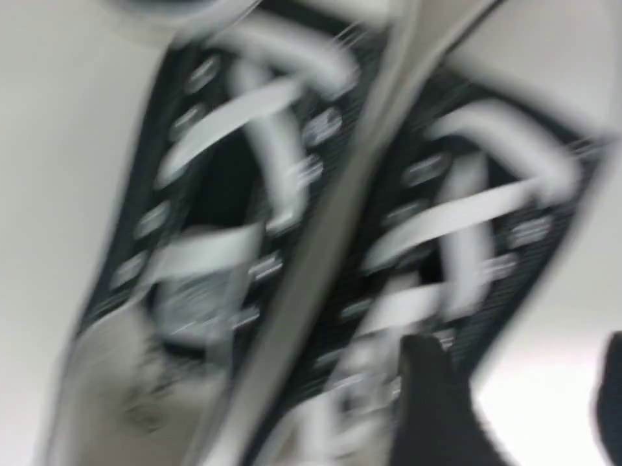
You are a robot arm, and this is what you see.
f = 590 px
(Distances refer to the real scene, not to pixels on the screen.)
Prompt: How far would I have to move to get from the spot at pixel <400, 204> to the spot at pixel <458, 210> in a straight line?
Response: 21 mm

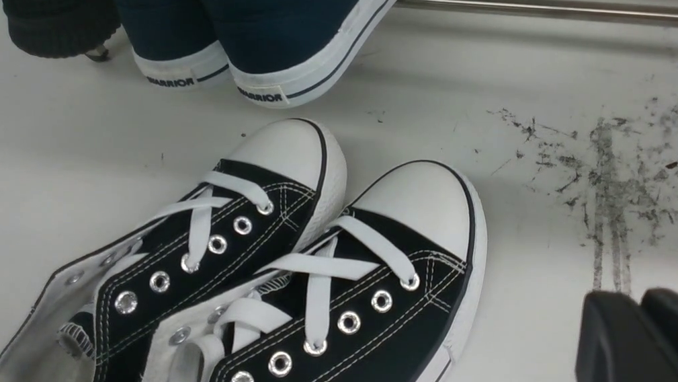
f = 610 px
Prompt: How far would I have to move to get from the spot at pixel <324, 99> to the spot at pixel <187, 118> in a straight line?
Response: 113 mm

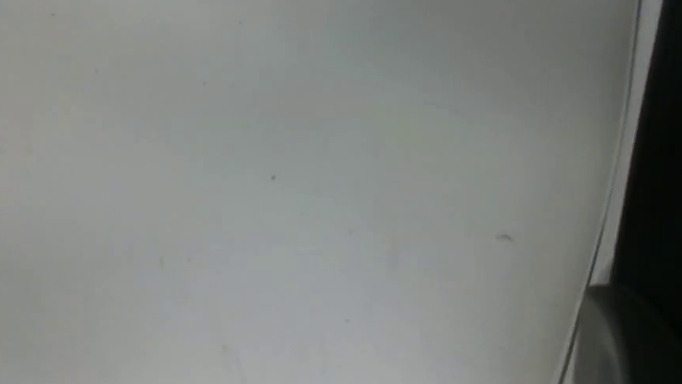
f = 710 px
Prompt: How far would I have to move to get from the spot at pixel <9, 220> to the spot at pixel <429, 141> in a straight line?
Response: 125 mm

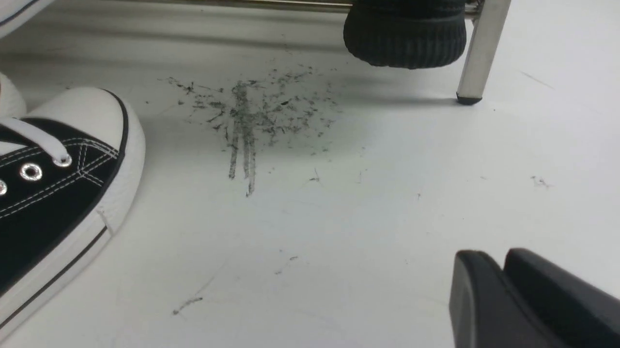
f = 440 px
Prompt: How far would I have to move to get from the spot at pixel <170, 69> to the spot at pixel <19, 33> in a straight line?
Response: 193 mm

